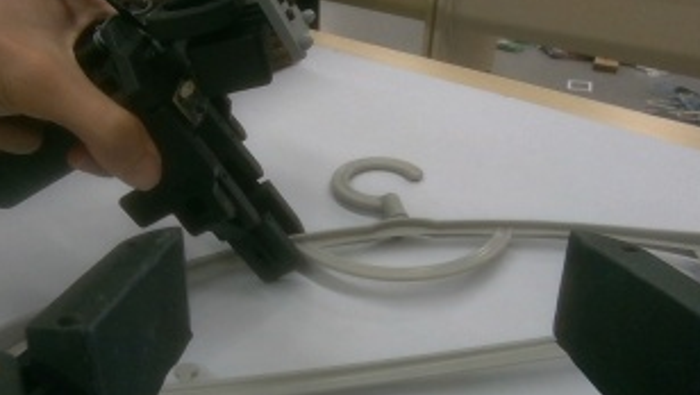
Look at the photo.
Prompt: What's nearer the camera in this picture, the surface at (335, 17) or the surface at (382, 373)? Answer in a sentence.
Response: That would be the surface at (382, 373).

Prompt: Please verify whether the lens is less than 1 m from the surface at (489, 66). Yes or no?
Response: no

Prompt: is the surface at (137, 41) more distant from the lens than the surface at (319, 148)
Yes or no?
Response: no

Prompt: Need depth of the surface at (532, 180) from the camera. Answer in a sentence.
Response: The depth is 0.347 m.

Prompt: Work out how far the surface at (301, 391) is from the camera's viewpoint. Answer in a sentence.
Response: It's 0.204 m away.

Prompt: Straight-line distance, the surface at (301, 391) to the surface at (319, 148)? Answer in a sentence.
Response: It's about 0.213 m.

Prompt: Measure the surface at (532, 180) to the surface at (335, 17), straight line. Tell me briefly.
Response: 2.094 m or so.

